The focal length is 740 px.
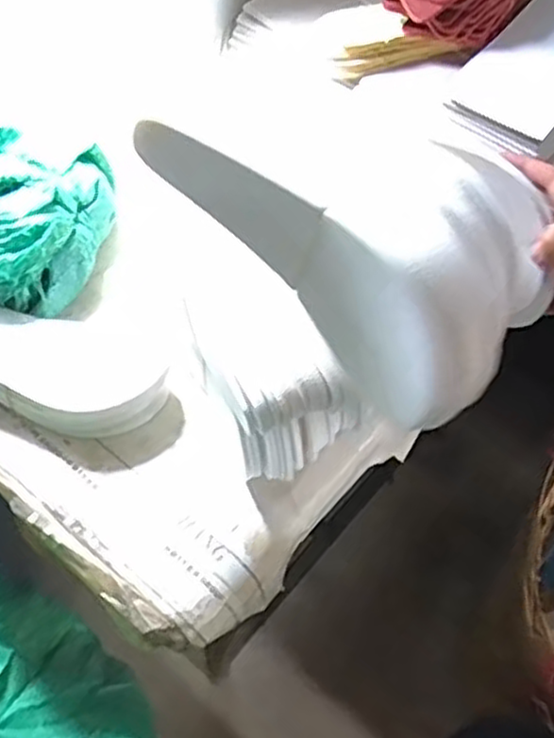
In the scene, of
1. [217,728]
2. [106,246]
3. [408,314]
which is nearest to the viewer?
[408,314]

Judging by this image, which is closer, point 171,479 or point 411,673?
point 171,479

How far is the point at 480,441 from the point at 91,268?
98.6cm

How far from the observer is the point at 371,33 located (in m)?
0.649

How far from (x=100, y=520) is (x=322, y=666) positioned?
0.964 meters

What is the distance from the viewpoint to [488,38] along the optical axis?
0.639 metres

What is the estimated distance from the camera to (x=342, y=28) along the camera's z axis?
2.143ft

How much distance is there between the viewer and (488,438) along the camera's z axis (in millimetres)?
1466

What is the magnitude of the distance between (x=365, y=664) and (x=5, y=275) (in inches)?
44.10

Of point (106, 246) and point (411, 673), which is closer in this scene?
point (106, 246)

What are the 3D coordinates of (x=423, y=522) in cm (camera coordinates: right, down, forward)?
(29.6, 30.9, 149.3)

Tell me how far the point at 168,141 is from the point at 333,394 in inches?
8.10

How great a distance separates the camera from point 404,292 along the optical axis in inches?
15.31

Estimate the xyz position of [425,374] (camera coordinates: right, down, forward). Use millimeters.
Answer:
(82, 3, 407)

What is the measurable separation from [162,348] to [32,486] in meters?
0.163

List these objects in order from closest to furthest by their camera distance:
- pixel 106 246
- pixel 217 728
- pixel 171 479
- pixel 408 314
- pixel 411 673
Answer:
1. pixel 408 314
2. pixel 171 479
3. pixel 106 246
4. pixel 217 728
5. pixel 411 673

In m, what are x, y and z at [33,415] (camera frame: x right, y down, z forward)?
(-0.210, 0.040, 0.643)

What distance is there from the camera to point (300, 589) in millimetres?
1464

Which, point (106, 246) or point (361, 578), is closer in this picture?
point (106, 246)

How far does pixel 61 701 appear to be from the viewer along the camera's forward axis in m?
0.683

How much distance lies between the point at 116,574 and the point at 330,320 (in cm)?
28.4

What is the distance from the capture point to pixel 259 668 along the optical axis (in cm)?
134.1

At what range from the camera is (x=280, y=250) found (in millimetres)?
443
